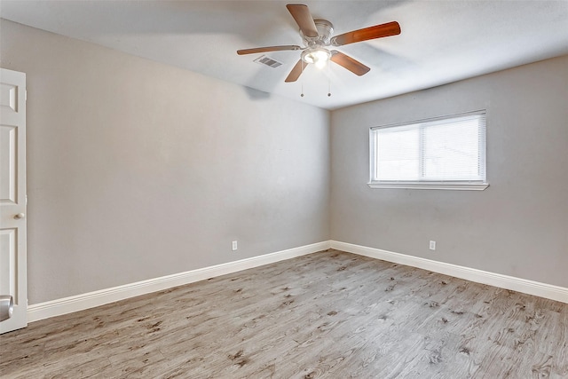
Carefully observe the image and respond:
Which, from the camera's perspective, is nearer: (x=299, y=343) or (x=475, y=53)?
(x=299, y=343)

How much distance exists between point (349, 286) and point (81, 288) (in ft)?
9.09

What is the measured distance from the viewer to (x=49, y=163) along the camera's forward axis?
245 centimetres

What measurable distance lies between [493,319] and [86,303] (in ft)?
12.3

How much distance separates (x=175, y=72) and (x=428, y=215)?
376cm

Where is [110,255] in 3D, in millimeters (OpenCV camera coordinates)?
(-1750, 663, 2773)

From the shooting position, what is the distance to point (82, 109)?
2605 millimetres

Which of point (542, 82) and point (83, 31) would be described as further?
point (542, 82)

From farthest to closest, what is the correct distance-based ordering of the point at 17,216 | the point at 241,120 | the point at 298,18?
the point at 241,120, the point at 17,216, the point at 298,18

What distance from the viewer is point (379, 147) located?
4.49 metres

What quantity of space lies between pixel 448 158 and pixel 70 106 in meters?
4.36

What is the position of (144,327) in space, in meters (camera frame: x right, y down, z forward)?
(-1.18, 1.16, 2.31)

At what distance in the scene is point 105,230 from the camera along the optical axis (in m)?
2.74

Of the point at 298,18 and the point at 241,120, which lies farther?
the point at 241,120

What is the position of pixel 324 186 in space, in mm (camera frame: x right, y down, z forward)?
(728, -48, 4957)

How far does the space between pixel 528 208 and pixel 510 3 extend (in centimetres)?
212

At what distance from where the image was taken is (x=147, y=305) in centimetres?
270

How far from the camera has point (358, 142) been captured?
462 centimetres

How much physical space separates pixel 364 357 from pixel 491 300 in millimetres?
1820

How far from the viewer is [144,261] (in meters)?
2.99

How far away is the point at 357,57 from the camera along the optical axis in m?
2.90

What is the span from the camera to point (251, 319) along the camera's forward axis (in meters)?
2.45

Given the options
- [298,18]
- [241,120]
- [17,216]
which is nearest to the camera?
[298,18]
